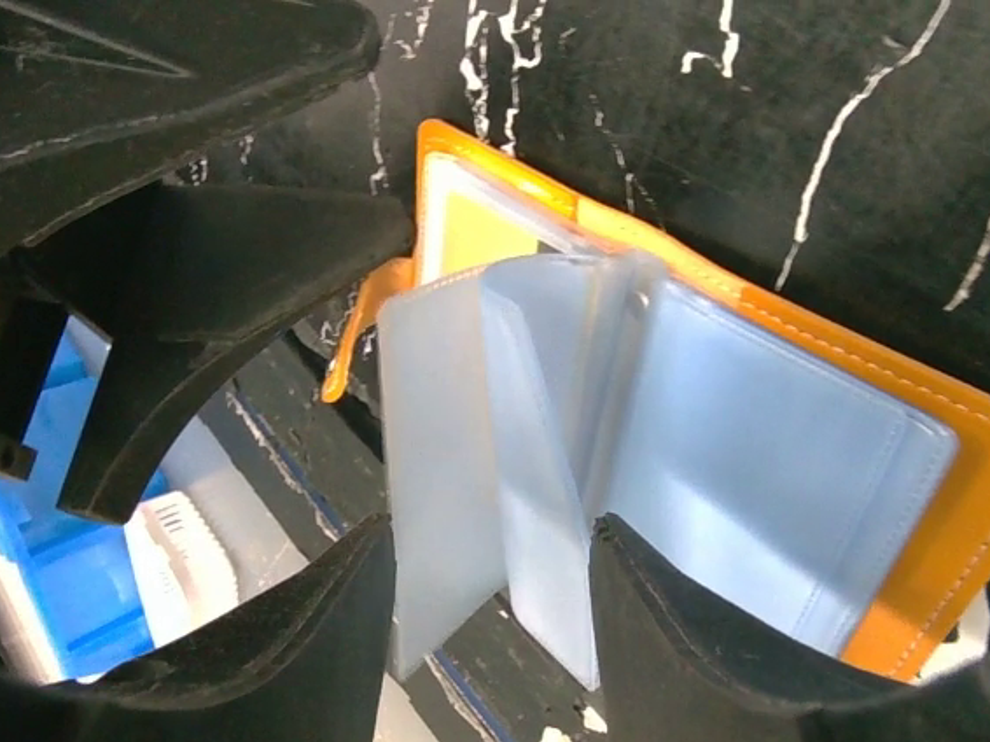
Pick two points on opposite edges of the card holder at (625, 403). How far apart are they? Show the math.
True size ≈ 10.4 cm
Opposite edges: (389, 478), (952, 456)
Apparent size = √((952 − 389)² + (478 − 456)²) = 563 px
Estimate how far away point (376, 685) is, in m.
0.13
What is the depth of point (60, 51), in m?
0.14
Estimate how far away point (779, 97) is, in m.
0.13
